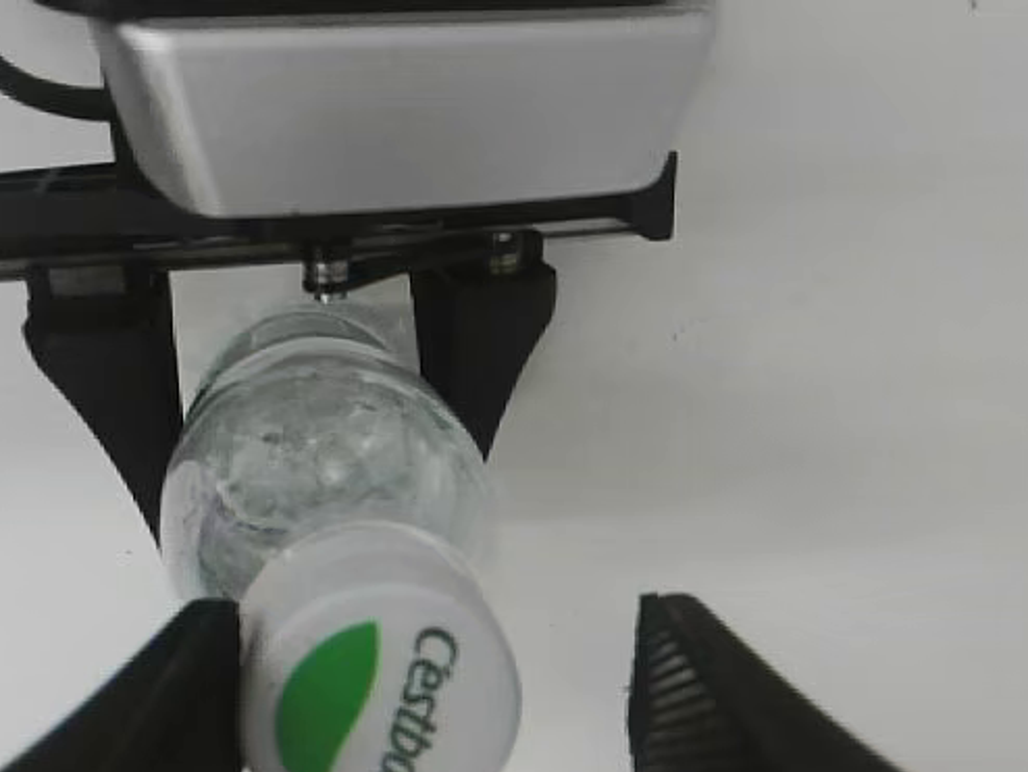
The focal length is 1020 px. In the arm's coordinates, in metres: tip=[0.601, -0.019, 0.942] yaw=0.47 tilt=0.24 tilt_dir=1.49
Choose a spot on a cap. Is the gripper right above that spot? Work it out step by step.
Cap: pixel (383, 696)
Going straight down, the gripper lands at: (444, 674)
Gap right in the image ≈ -0.008 m
Gap up in the image ≈ 0.003 m
Image right, in the arm's axes = (cos(yaw), sin(yaw)) = (cos(0.47), sin(0.47)) = (0.892, 0.453)
Image up, in the arm's axes = (-sin(yaw), cos(yaw)) = (-0.453, 0.892)
Move = gap right × image right + gap up × image up = -0.008 × (0.892, 0.453) + 0.003 × (-0.453, 0.892) = (-0.008, -0.001) m
Goal = tip + move = (0.601, -0.019) + (-0.008, -0.001) = (0.593, -0.020) m
Length of the move = √((-0.008)² + (-0.001)²) = 0.008 m
Lined up (within 0.02 m)? 0.008 < 0.02, so yes
